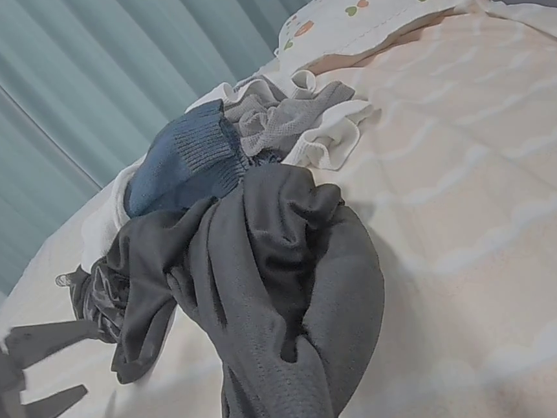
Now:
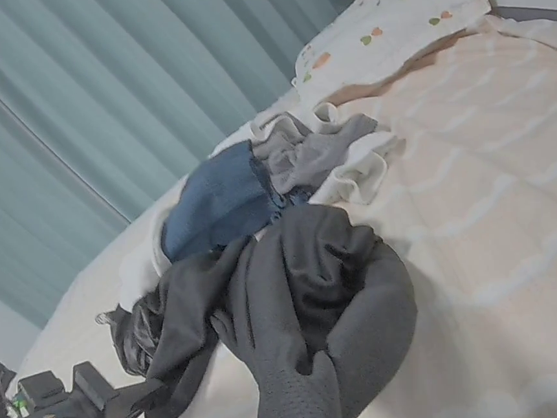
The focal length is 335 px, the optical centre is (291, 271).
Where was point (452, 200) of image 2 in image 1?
[422, 169]
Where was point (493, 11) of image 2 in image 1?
out of view
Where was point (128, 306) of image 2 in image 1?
[88, 267]
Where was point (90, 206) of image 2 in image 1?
[62, 170]
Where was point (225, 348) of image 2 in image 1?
[181, 310]
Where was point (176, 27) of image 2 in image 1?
out of view
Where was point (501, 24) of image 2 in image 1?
[489, 5]
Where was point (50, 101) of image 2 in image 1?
[27, 60]
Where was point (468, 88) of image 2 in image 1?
[449, 64]
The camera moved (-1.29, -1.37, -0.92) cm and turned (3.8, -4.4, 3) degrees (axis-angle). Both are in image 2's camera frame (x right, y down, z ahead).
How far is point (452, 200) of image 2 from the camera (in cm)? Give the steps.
Match in image 1: (422, 169)
Lens distortion: too large to triangulate
Depth by eye ≈ 27.3 cm
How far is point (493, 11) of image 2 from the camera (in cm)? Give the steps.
Match in image 1: out of view, so can't triangulate
Depth by eye ≈ 43.7 cm
